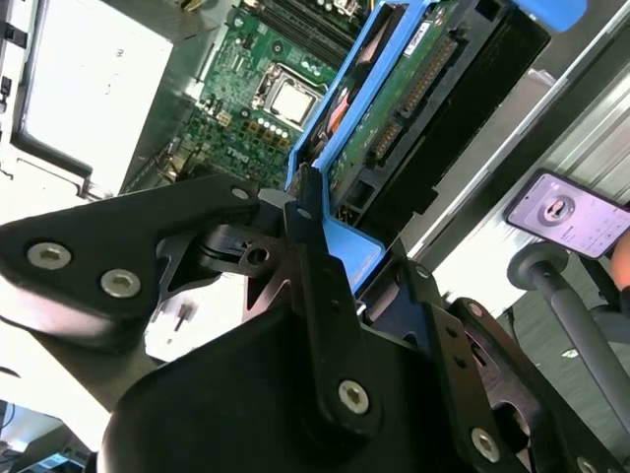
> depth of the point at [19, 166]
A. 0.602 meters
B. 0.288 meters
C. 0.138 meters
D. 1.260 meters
B
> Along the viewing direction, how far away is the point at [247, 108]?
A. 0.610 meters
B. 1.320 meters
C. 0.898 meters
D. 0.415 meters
D
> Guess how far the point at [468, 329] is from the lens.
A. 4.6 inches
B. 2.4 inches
A
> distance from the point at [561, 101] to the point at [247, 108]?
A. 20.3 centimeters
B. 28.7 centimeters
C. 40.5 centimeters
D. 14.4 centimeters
B
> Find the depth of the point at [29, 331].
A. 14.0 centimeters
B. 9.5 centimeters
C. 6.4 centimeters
C
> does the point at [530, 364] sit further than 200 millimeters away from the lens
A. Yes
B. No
B
